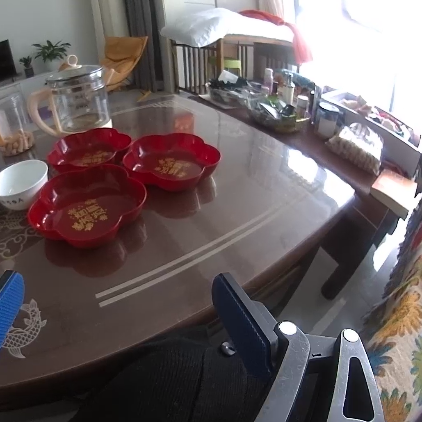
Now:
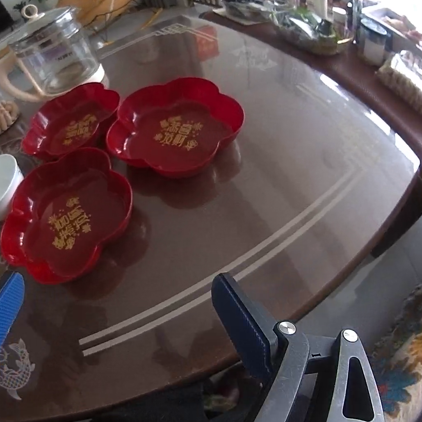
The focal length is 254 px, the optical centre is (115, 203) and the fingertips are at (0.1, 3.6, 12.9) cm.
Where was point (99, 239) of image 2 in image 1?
[115, 223]
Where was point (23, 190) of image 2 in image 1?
[50, 185]
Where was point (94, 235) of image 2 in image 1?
[110, 221]
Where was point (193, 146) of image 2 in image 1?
[183, 175]
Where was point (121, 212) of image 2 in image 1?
[133, 206]
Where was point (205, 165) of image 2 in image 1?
[191, 187]
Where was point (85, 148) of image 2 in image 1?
[107, 164]
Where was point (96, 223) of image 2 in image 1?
[111, 214]
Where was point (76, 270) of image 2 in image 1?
[94, 243]
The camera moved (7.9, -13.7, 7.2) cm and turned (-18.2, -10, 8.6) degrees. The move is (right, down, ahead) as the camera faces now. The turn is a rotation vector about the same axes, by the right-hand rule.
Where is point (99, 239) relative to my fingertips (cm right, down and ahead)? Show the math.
Match in image 1: (115, 223)
Lens distortion: small
Corrected for the turn = (115, 223) rotated by (18.2, 10, -8.6) degrees = (157, 137)
Shift in y = 137 - 239 = -102 px
Pixels from centre = 137 - 203 = -66 px
Depth = (focal length × move down - pixels from centre × move ahead) / shift = (254 × (-13.7) - (-66) × 7.2) / (-102) = (-3479.8 - (-475.2)) / (-102) = -3004.6 / (-102) = 29.5 cm
Right of the camera = (x - centre x) × depth / focal length = (99 - 115) × 29.5 / 254 = -1.9 cm
Down from the camera = (y - centre y) × depth / focal length = (239 - 203) × 29.5 / 254 = 4.2 cm
From the fingertips = (right, down, depth) - fingertips = (-1.9, 4.2, 29.5) - (0.1, 3.6, 12.9) = (-2.0, 0.6, 16.6) cm
Would the fingertips close on that exact spot? no
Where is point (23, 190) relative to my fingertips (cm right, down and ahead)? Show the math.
Match in image 1: (50, 185)
Lens distortion: small
Corrected for the turn = (50, 185) rotated by (18.2, 10, -8.6) degrees = (85, 108)
Shift in y = 108 - 190 = -82 px
Pixels from centre = 108 - 203 = -95 px
Depth = (focal length × move down - pixels from centre × move ahead) / shift = (254 × (-13.7) - (-95) × 7.2) / (-82) = (-3479.8 - (-684)) / (-82) = -2795.8 / (-82) = 34.1 cm
Right of the camera ≈ -12.9 cm
Down from the camera ≈ -1.9 cm
From the fingertips = (right, down, depth) - fingertips = (-12.9, -1.9, 34.1) - (0.1, 3.6, 12.9) = (-13.0, -5.5, 21.2) cm
Would the fingertips close on that exact spot? no
